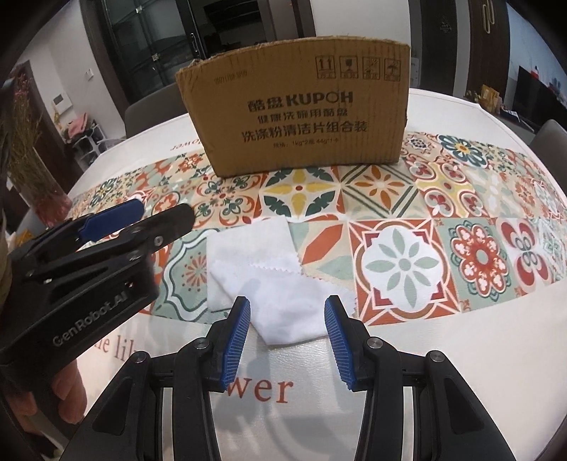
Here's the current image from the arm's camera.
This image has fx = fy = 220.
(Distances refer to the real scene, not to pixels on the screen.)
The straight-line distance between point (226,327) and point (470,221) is 24.5 cm.
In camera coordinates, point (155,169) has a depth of 34.3 cm.
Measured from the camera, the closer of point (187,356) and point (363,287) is point (187,356).
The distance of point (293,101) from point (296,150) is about 6.0 cm.
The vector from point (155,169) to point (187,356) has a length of 39.3 cm.
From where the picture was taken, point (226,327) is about 9.0 cm away.
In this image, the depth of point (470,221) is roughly 17.1 cm.
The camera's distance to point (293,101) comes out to 17.8 cm.
